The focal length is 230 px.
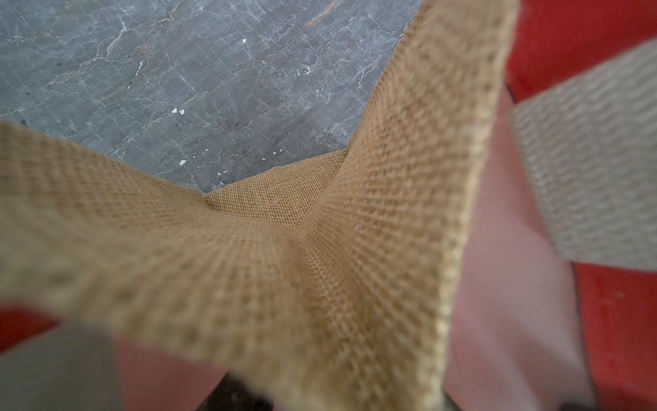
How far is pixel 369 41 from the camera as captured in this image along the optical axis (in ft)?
0.968

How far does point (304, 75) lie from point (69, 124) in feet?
0.789

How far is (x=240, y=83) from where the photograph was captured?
0.258m

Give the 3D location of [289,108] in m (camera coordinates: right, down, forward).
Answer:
(-0.046, -0.106, 0.265)

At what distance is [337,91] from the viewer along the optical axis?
0.278 meters

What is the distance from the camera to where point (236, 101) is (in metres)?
0.255

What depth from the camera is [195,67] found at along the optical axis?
25.1 centimetres

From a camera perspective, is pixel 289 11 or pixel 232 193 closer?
pixel 232 193

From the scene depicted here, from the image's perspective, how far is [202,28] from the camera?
10.14 inches

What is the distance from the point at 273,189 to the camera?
0.681ft

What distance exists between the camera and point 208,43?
0.256 m

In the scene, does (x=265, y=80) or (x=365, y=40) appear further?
(x=365, y=40)

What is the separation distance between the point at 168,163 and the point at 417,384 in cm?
27.0

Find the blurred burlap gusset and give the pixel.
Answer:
[249,266]

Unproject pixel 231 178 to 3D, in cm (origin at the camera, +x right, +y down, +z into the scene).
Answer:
(-10.2, -2.7, 24.3)

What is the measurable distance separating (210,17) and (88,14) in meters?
0.121

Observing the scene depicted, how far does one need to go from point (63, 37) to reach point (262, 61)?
197 millimetres
